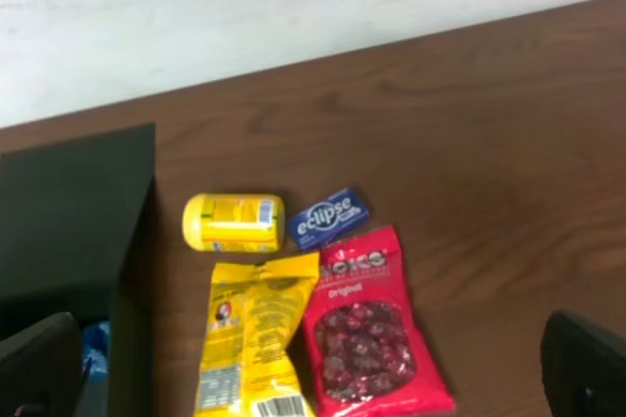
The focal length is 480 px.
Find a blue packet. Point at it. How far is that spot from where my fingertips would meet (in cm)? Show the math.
Where the fingertips would meet: at (304, 350), depth ≈ 9.5 cm
Blue packet: at (336, 215), depth ≈ 47.3 cm
Ahead = object depth − fingertip depth = 47.3 − 9.5 = 37.8 cm
Right of the fingertips ≈ 3.1 cm
Down from the fingertips ≈ 0.3 cm
Total distance = √(ahead² + right² + down²) = √(37.8² + 3.1² + 0.3²) = 37.9 cm
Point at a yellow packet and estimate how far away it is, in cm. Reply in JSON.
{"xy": [253, 407], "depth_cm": 36.7}
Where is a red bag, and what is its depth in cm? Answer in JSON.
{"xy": [375, 375], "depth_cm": 38.3}
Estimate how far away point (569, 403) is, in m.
0.083
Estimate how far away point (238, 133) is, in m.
0.570
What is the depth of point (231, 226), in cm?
44.4
